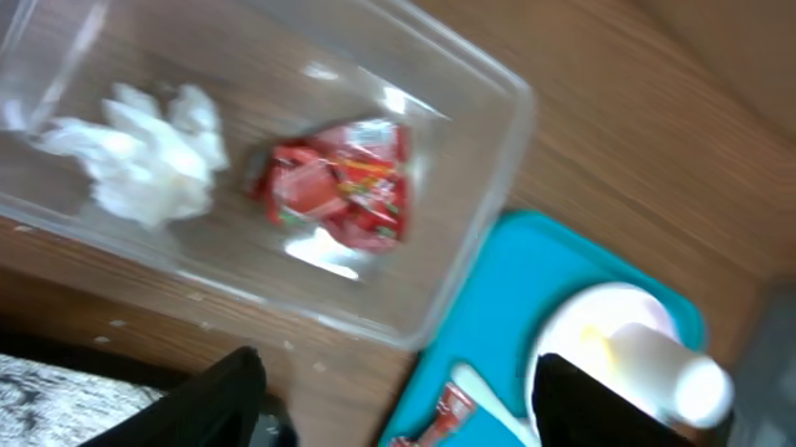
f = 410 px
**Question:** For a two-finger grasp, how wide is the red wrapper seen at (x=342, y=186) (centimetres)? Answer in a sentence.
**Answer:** The span of the red wrapper seen at (x=342, y=186) from edge to edge is 10.7 cm.

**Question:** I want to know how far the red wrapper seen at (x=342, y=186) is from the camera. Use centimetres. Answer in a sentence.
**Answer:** The red wrapper seen at (x=342, y=186) has a depth from the camera of 28.4 cm.

